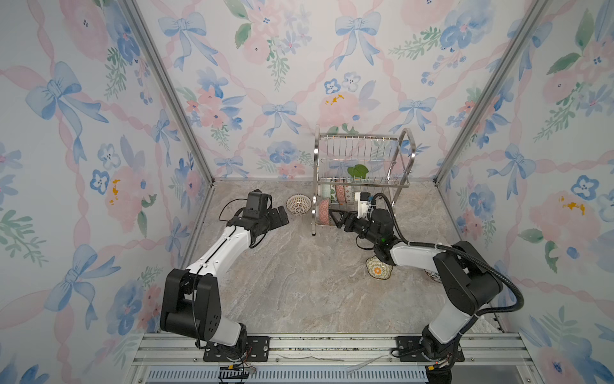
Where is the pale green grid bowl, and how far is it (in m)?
(326, 188), 1.017 m
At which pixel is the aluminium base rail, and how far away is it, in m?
(349, 354), 0.751 m
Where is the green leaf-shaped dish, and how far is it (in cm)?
(359, 171), 87.4 cm
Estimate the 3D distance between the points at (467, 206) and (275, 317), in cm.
92.4
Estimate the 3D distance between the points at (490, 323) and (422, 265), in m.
0.46
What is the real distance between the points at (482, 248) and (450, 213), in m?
0.25
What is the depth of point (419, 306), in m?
0.84
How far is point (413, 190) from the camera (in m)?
1.19
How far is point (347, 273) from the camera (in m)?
0.92
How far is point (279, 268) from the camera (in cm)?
93.1
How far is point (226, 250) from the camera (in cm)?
53.1
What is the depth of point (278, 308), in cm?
83.7
